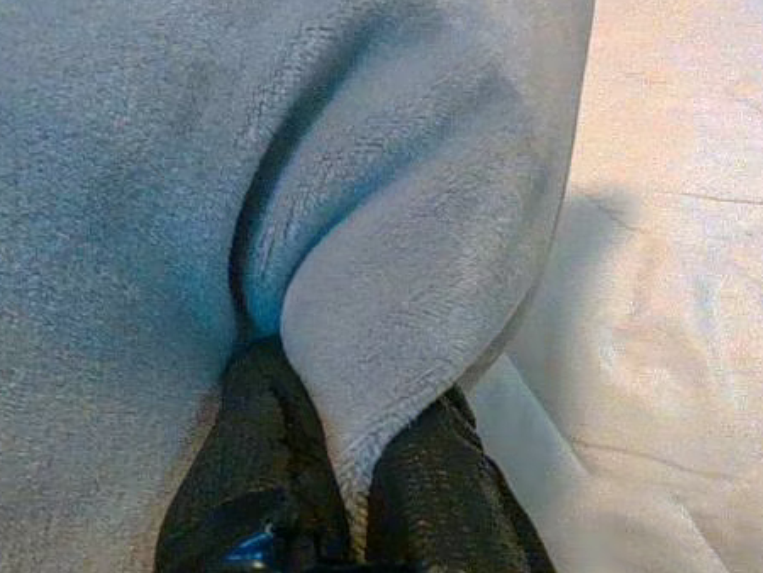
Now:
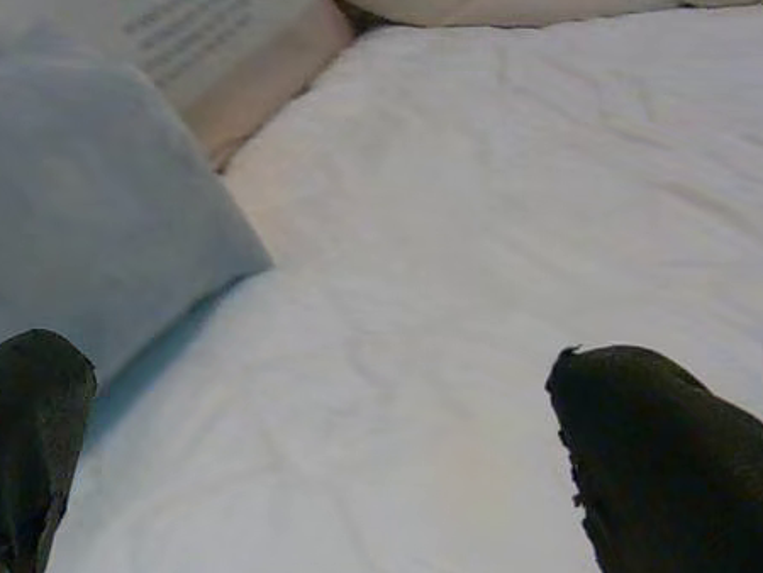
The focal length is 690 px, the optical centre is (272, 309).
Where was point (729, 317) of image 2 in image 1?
out of view
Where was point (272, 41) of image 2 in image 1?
out of view
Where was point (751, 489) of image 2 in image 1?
on the gripper
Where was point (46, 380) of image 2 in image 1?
on the gripper
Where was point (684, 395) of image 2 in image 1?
on the gripper
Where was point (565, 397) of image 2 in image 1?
on the gripper
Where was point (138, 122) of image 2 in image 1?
out of view
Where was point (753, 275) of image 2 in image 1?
out of view
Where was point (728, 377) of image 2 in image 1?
out of view
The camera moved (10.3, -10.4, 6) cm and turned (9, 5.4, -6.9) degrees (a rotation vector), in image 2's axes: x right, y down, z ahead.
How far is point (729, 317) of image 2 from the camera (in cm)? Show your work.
Match in image 1: out of view, so can't triangulate
Estimated depth: about 43.5 cm
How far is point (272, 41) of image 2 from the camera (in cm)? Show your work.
Match in image 1: out of view, so can't triangulate
Estimated depth: about 90.3 cm
